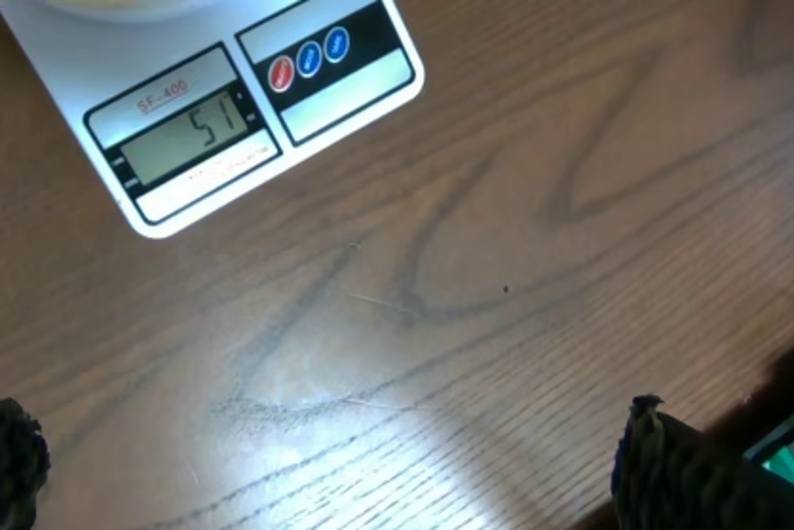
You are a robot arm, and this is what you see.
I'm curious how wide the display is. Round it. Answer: 2 centimetres.
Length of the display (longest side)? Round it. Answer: 5 centimetres.
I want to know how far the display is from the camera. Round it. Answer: 27 centimetres.
